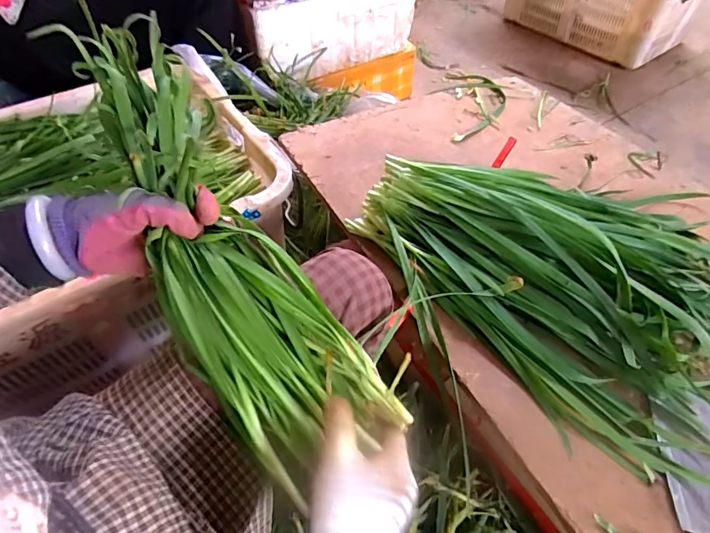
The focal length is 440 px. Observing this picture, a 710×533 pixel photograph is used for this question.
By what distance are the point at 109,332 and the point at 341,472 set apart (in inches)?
19.32

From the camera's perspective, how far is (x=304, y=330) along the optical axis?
0.38 m

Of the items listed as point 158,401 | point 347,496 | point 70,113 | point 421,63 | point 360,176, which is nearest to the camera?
point 347,496

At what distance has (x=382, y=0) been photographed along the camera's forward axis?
118.6 centimetres

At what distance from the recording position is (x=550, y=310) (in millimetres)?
466

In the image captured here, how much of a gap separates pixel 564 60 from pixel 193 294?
69.32 inches

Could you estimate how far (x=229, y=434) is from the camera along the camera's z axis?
0.39 m

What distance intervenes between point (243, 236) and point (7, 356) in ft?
1.38

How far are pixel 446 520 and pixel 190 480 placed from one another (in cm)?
33.1

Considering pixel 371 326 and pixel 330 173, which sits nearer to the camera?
pixel 371 326

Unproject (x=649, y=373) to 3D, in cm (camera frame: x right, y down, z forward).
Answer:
(29.1, 10.6, 43.4)

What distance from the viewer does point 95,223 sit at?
0.35m

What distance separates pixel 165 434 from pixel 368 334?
0.20m

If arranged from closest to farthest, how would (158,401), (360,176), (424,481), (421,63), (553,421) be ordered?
1. (158,401)
2. (553,421)
3. (424,481)
4. (360,176)
5. (421,63)

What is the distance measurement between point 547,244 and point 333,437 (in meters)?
0.32

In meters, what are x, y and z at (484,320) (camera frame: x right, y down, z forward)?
(0.139, 0.058, 0.471)

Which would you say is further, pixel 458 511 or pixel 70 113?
pixel 70 113

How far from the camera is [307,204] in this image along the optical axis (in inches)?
39.13

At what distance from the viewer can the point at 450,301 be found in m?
0.49

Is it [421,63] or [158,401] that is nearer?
[158,401]

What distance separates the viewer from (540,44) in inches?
70.27

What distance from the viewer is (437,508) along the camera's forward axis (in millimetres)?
548

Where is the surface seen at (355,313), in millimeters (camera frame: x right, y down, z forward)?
(0, 46, 427)
